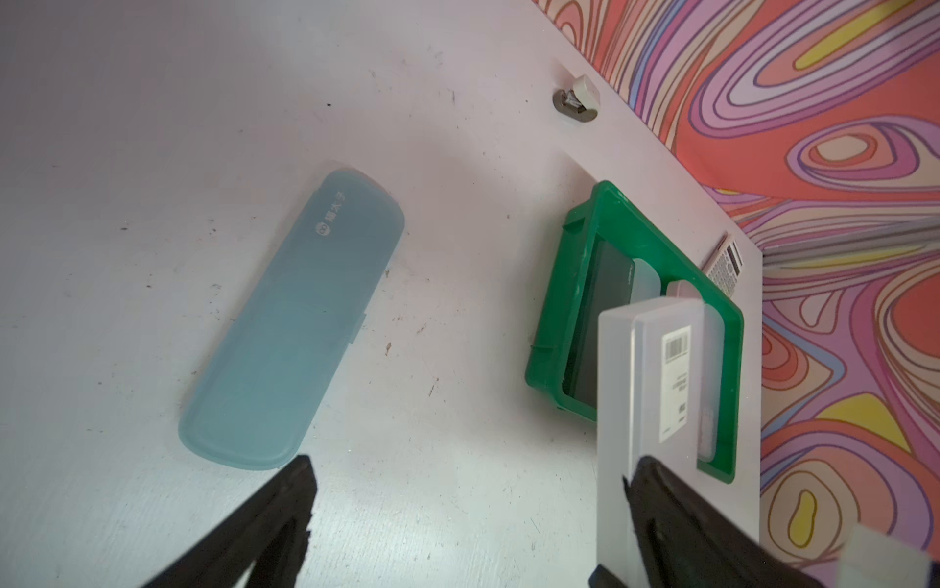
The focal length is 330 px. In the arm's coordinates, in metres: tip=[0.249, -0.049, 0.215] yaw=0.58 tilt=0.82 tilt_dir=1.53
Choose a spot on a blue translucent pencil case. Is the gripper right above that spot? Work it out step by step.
Blue translucent pencil case: at (266, 378)
Where the gripper would land: (338, 395)
Error right in the picture ≈ -0.052 m
Error up in the picture ≈ 0.016 m
Picture right, in the arm's axes = (cos(yaw), sin(yaw)) = (cos(0.58), sin(0.58)) = (0.836, 0.548)
Picture up, in the arm's axes = (-sin(yaw), cos(yaw)) = (-0.548, 0.836)
Move = error right × picture right + error up × picture up = -0.052 × (0.836, 0.548) + 0.016 × (-0.548, 0.836) = (-0.052, -0.015) m
New position = tip + move = (0.249, -0.049) + (-0.052, -0.015) = (0.197, -0.064) m
Distance to move = √((-0.052)² + (-0.015)²) = 0.054 m
Lined up (within 0.02 m)? 0.054 ≥ 0.02, so no
